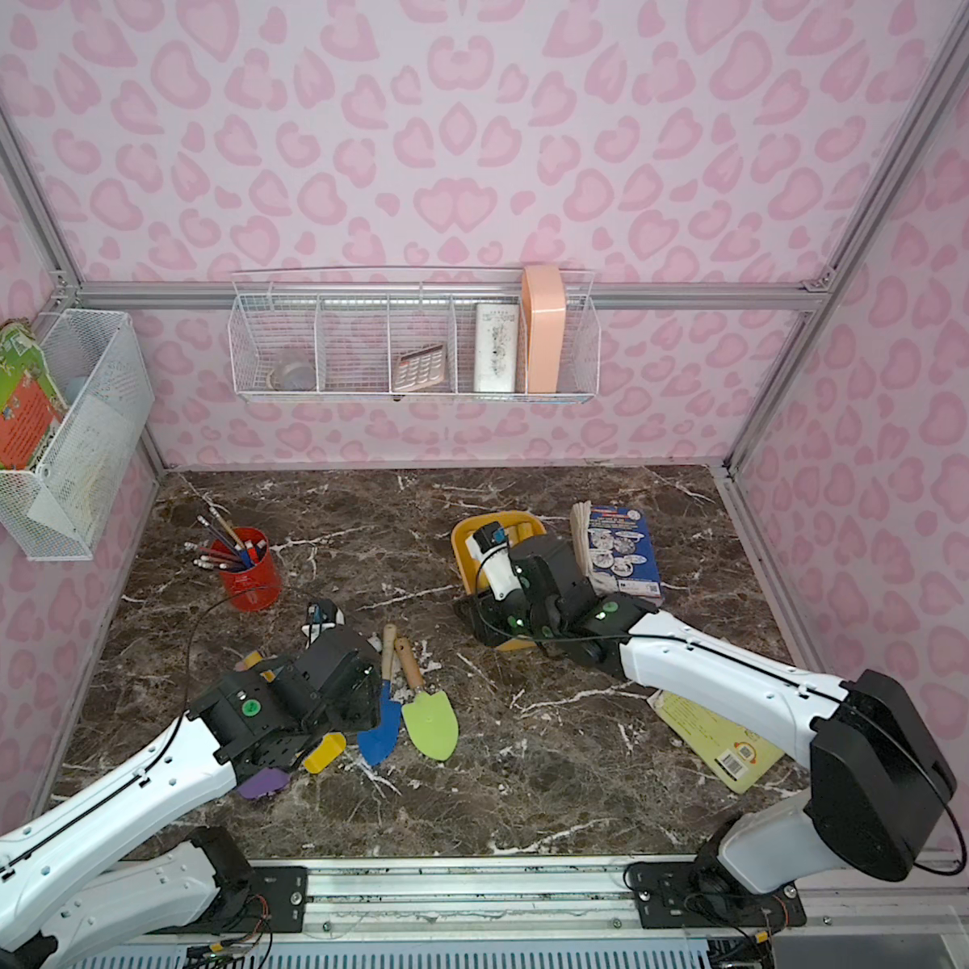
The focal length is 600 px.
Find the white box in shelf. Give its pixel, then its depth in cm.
(496, 325), 93.2 cm
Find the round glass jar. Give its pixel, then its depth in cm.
(287, 375), 94.8 cm
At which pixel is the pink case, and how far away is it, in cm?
(545, 287), 83.7 cm
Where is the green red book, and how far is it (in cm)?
(7, 408), 73.5 cm
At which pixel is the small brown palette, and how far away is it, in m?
(416, 370), 0.965 m
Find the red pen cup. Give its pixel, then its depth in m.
(253, 589), 1.068 m
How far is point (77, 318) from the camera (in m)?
0.917
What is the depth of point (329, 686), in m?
0.566
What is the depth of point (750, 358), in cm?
109.1
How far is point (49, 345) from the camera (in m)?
0.864
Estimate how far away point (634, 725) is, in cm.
89.0
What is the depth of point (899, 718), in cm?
45.1
